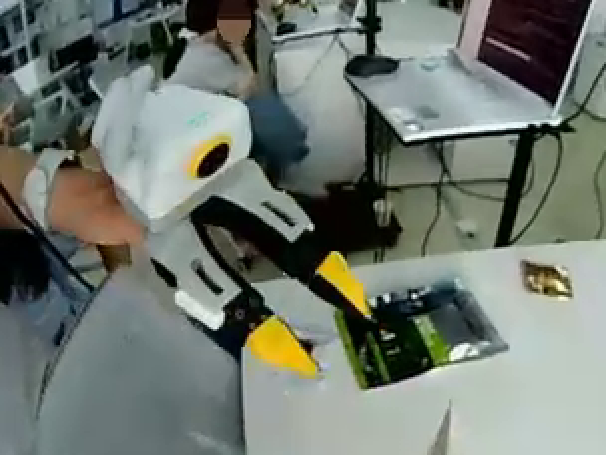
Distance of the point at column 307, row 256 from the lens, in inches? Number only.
10.1
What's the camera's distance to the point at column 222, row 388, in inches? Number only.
15.6
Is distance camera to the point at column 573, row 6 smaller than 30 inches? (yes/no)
Yes
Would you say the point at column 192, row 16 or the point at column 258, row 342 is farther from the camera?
point at column 192, row 16
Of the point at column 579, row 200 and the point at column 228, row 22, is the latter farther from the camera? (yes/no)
No
